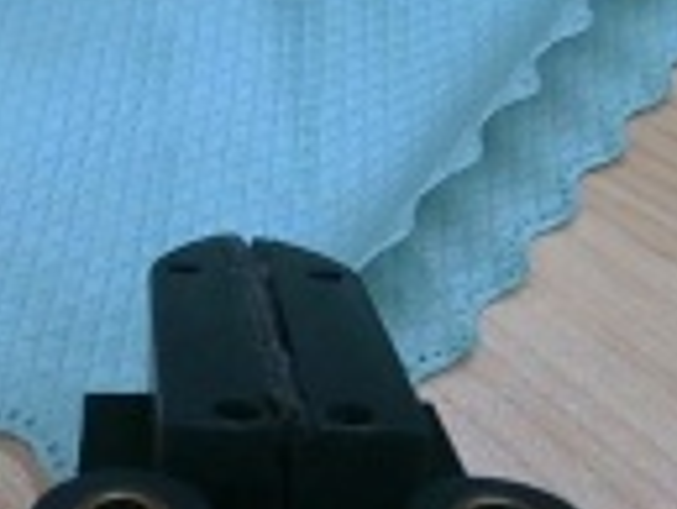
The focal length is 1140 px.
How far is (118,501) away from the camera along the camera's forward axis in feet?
0.24

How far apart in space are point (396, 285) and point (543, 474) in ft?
0.09

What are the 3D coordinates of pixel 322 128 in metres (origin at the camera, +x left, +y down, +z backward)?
(0.003, -0.017, -0.154)

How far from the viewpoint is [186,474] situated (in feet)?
0.26

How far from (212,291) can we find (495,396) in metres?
0.05

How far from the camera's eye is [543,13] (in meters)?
0.17

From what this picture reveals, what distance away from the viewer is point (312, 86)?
158 millimetres

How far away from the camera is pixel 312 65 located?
160 millimetres

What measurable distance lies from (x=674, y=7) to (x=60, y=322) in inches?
4.07

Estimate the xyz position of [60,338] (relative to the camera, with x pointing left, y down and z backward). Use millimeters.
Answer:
(32, 10, -129)

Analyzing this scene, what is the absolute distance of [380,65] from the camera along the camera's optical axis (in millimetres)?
162

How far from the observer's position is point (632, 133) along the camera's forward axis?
16.2cm

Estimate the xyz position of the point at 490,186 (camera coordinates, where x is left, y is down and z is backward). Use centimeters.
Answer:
(-1.9, -0.9, -15.2)

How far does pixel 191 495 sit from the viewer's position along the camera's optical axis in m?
0.07

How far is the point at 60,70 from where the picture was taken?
0.15 meters
